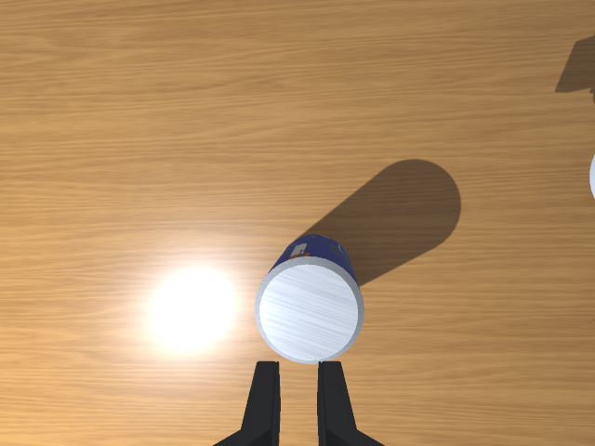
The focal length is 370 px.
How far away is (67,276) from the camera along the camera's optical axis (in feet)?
1.177

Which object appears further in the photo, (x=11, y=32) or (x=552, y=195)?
(x=11, y=32)

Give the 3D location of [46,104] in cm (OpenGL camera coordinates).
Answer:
(-23.5, 11.1, -34.6)

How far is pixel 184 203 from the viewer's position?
13.51 inches

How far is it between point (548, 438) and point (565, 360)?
0.244 feet

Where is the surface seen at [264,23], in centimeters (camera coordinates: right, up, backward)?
(-2.9, 17.5, -32.4)

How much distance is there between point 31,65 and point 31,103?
35 mm

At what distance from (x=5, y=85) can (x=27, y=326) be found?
23.4 cm

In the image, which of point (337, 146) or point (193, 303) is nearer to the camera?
point (337, 146)

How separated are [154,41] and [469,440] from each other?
0.464m

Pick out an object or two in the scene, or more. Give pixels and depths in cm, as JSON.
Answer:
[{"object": "can", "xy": [310, 302], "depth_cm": 21.7}]

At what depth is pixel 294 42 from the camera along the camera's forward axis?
1.061ft

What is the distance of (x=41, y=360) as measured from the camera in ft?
1.209

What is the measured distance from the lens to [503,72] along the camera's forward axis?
31.2 cm

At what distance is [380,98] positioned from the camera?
32.1 cm

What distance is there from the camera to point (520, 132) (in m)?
0.315

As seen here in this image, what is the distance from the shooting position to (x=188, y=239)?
0.346 m
